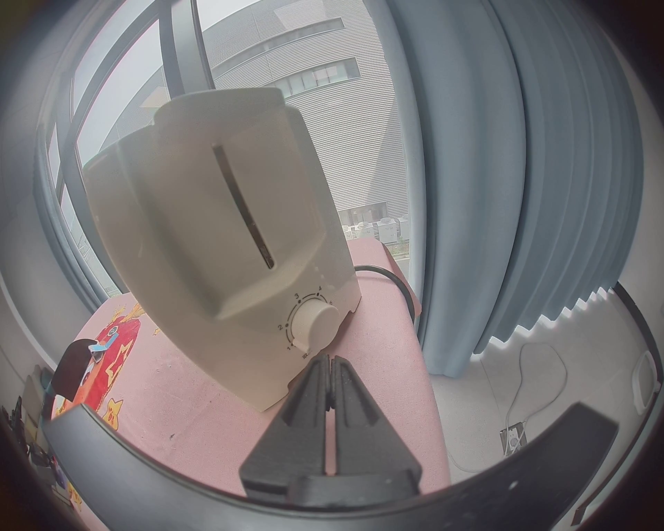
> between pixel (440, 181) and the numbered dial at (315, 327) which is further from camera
Farther: pixel (440, 181)
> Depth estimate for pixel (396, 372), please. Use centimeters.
It's 10.0 cm away.
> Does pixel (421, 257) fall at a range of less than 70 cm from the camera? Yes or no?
Yes.
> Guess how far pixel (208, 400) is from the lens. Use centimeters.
10.5 cm.
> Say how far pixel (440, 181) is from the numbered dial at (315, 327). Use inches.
Around 14.4 in.
